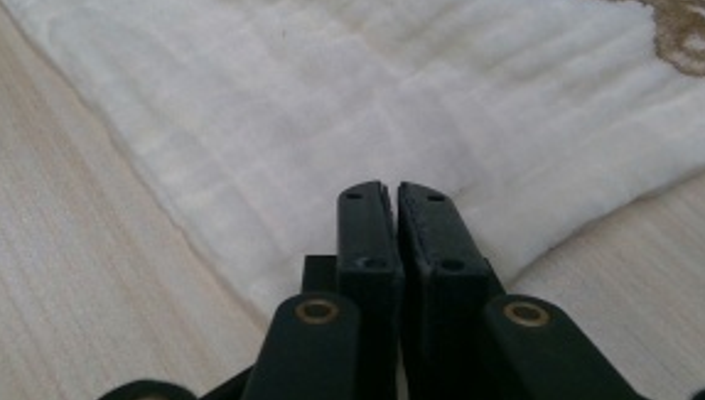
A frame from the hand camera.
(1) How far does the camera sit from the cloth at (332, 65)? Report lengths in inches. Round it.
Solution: 5
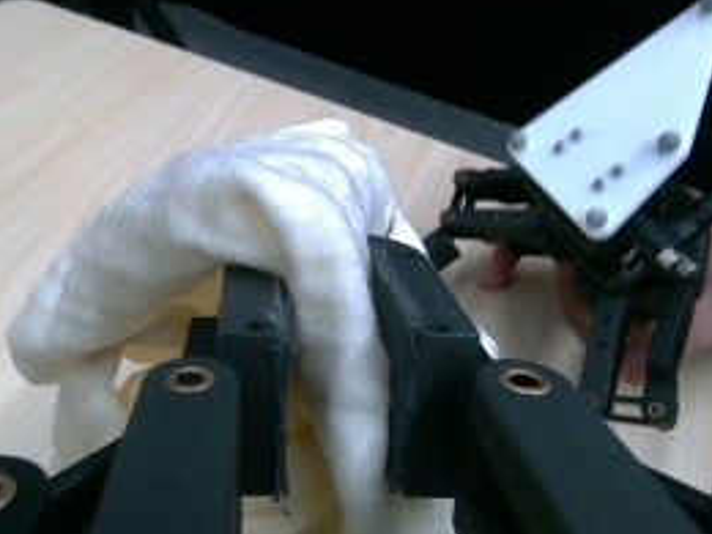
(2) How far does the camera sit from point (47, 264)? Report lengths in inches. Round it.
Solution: 12
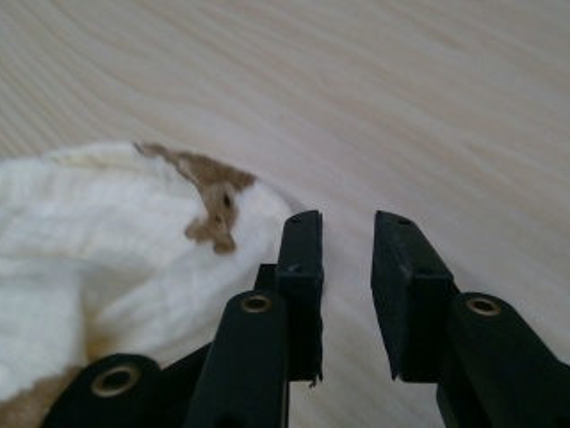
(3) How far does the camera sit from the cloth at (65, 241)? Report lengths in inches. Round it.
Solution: 6
